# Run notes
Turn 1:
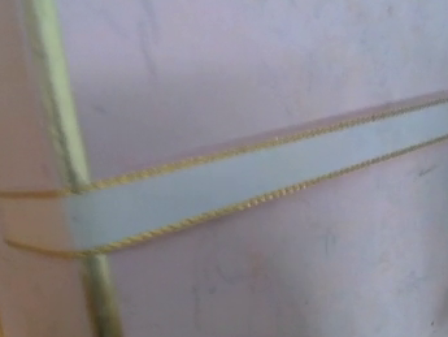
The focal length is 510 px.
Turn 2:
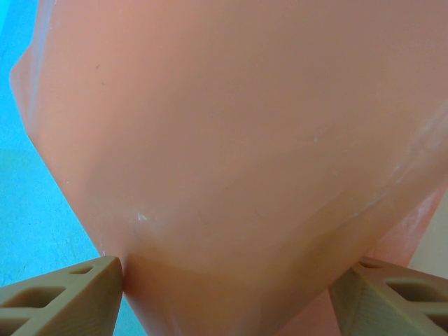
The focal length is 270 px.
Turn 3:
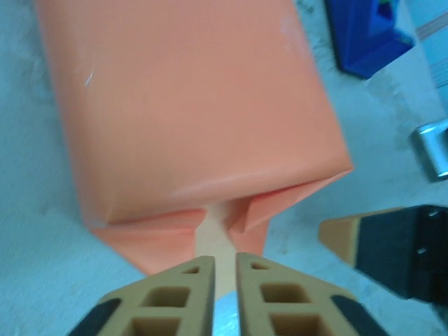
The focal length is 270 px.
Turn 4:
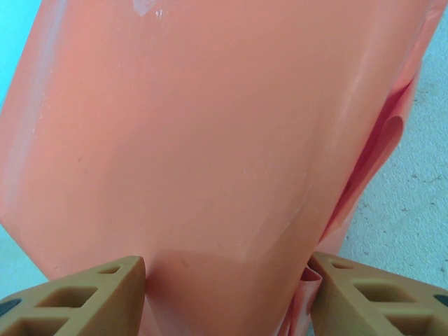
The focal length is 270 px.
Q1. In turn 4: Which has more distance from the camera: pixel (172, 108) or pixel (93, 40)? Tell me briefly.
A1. Pixel (93, 40).

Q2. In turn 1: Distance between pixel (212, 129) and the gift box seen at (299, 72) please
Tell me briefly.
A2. Approximately 2.4 cm.

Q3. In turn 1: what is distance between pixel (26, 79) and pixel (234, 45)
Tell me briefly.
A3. Roughly 3.5 cm in a straight line.

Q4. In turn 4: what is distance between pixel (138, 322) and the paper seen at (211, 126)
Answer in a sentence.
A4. It's about 6.6 cm.

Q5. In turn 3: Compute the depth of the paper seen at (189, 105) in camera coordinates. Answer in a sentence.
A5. It's about 12.6 cm away.

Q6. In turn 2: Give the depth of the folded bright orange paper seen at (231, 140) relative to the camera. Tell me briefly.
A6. Depth: 8.0 cm.

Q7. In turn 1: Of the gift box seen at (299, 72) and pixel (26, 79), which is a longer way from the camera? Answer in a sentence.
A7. That would be the gift box seen at (299, 72).

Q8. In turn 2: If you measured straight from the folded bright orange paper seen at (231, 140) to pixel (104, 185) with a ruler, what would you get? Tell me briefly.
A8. 5.5 cm or so.

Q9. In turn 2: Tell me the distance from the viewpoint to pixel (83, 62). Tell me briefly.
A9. Depth: 11.0 cm.

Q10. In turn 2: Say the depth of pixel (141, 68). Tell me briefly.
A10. Roughly 9.3 cm from the viewpoint.

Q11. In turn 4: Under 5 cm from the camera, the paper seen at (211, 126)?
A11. no

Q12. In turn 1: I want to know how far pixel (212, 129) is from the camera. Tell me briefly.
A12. Maybe 8.3 cm.

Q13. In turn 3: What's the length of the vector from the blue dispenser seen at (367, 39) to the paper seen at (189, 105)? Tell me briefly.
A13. 28.0 cm

